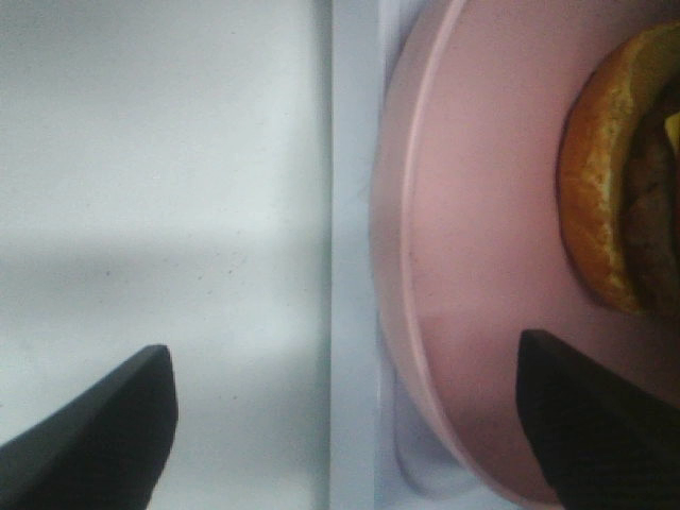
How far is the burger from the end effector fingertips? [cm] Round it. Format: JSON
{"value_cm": 12}
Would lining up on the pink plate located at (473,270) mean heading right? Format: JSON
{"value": true}
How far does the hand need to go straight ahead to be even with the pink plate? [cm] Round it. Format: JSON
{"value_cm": 6}
